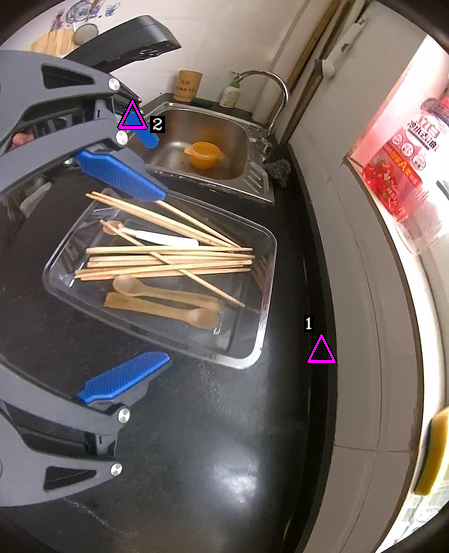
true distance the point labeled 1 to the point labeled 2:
388 millimetres
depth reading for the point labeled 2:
163 millimetres
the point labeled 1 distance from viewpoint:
278 millimetres
